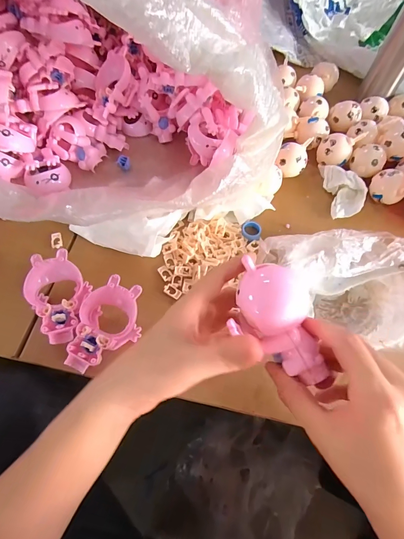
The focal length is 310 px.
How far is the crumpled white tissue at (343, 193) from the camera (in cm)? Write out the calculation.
Edges: (334, 165), (334, 219)
Physical size ~ 8.0 cm
Size in the image = 219 - 165 = 54 px
Distance = focal length * physical size / size in the image = 310 * 8.0 / 54 = 45.9 cm
